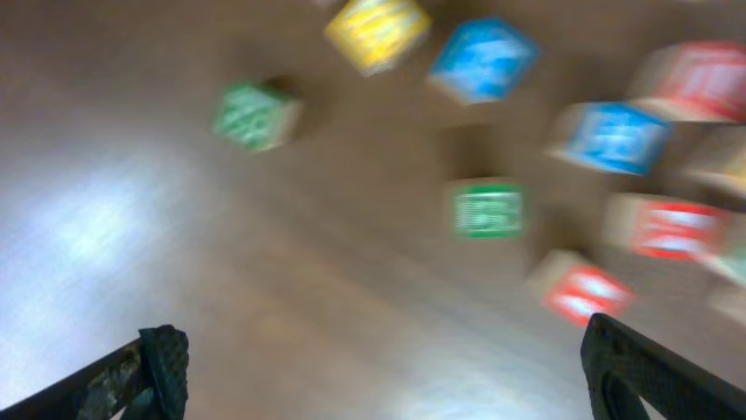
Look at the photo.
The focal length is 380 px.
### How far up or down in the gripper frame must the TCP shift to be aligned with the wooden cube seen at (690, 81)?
4.8 cm up

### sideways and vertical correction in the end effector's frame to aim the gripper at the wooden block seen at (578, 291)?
11.7 cm right, 6.3 cm down

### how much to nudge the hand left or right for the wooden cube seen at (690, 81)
15.9 cm right

